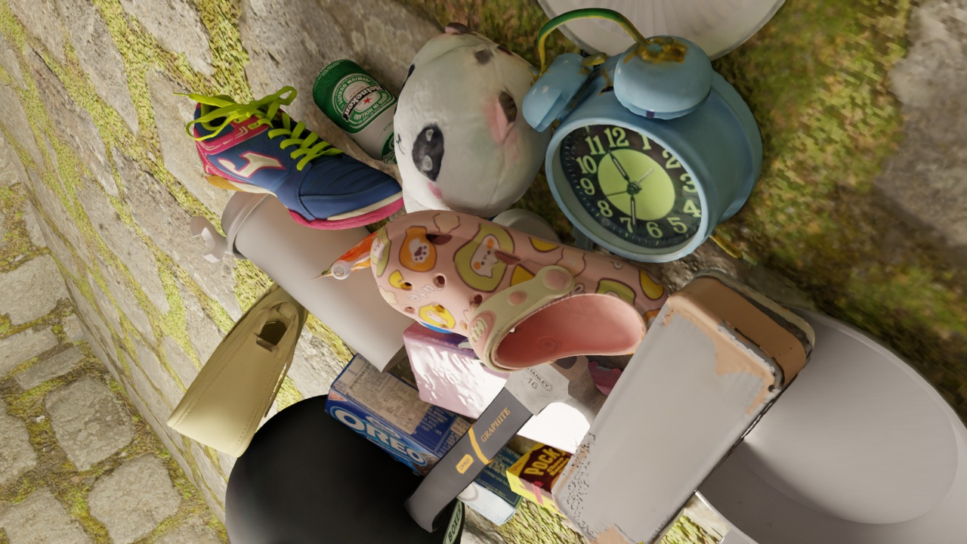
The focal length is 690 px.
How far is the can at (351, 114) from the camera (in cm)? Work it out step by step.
Edges: (313, 85), (395, 162)
True span across the view ≈ 9.8 cm
Span in the image = √((395 - 313)² + (162 - 85)²) = 112 px
Distance = focal length × true span / span in the image = 690 × 9.8 / 112 = 60.4 cm
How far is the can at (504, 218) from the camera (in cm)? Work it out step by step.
Edges: (422, 325), (547, 222)
True span across the view ≈ 13.2 cm
Span in the image = √((547 - 422)² + (325 - 222)²) = 162 px
Distance = focal length × true span / span in the image = 690 × 13.2 / 162 = 56.2 cm
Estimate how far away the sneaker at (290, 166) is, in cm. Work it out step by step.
Edges: (177, 94), (400, 191)
True span across the view ≈ 20.3 cm
Span in the image = √((400 - 177)² + (191 - 94)²) = 243 px
Distance = focal length × true span / span in the image = 690 × 20.3 / 243 = 57.6 cm
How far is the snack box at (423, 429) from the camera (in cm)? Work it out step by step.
Edges: (337, 377), (521, 498)
True span across the view ≈ 23.0 cm
Span in the image = √((521 - 337)² + (498 - 377)²) = 220 px
Distance = focal length × true span / span in the image = 690 × 23.0 / 220 = 72.1 cm
